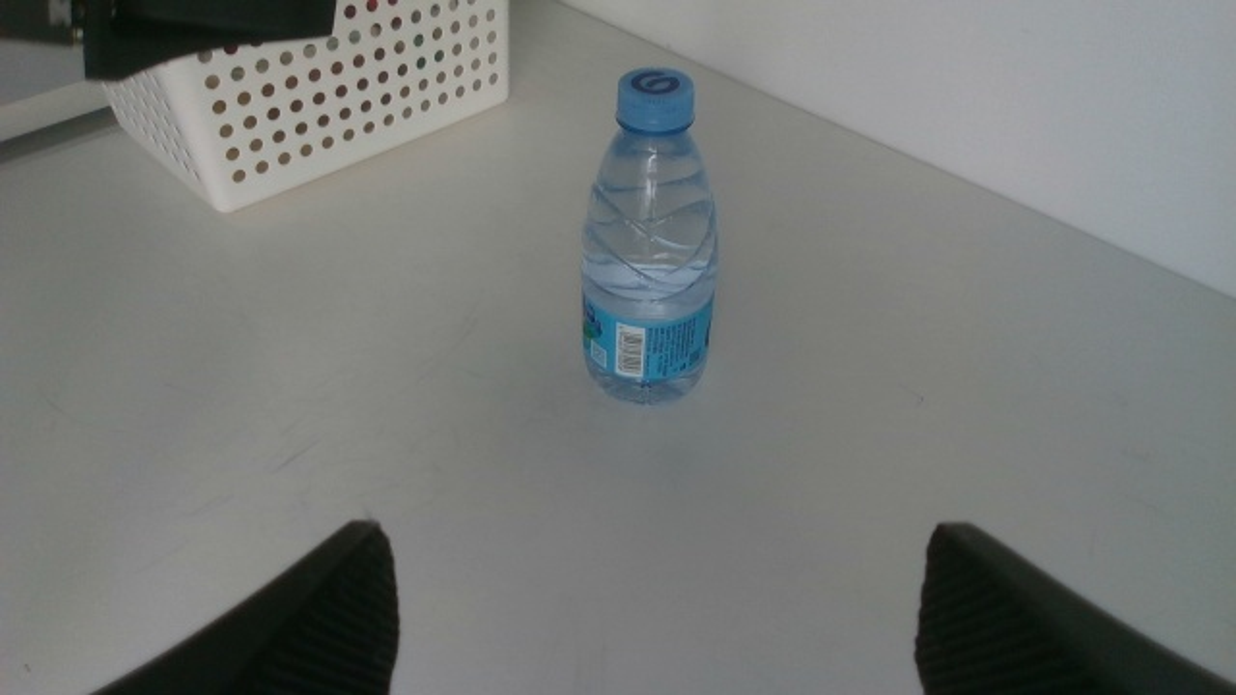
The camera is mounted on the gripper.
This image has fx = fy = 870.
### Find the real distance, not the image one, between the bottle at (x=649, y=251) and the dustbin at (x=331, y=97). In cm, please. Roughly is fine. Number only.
29

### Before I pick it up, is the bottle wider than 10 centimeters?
no

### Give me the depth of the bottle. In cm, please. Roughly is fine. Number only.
39

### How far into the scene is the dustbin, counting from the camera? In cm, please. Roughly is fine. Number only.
56

